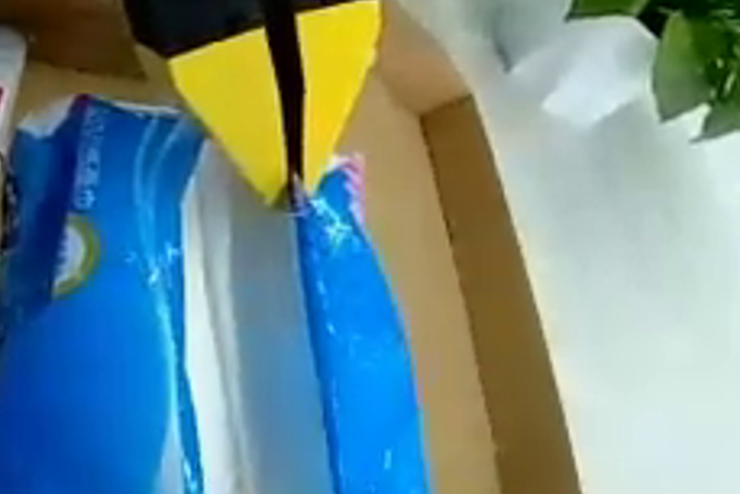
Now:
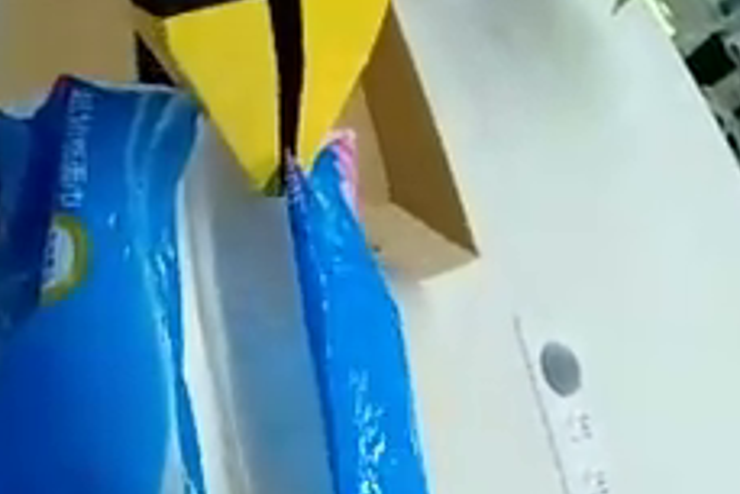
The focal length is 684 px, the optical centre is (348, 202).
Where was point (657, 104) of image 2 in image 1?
out of view
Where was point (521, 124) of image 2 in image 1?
[638, 327]
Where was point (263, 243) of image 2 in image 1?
moved
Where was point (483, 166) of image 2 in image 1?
[598, 397]
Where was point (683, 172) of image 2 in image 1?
out of view
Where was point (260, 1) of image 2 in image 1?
moved
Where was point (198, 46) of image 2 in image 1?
moved
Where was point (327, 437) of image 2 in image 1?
moved
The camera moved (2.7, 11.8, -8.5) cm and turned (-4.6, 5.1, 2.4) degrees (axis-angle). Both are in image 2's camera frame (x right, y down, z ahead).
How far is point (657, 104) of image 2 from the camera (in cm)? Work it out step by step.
Same point in image 1: out of view, so can't triangulate
Estimated depth ≈ 82.6 cm
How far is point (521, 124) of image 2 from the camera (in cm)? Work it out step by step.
Same point in image 1: (638, 327)
Lens distortion: too large to triangulate
Estimated depth ≈ 59.6 cm
